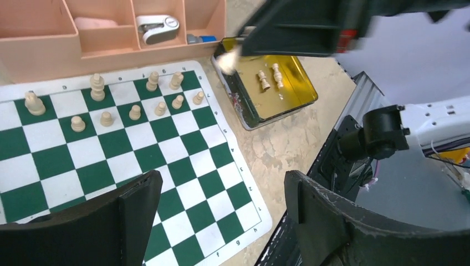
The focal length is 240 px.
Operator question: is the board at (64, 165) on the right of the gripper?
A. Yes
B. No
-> B
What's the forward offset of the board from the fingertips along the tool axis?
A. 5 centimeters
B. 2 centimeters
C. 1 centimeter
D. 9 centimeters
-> D
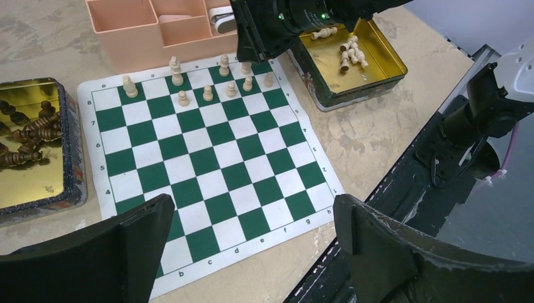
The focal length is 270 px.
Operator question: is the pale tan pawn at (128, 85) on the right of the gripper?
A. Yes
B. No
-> B
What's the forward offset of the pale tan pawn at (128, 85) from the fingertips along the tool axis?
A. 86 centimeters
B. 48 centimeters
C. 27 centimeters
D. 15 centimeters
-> C
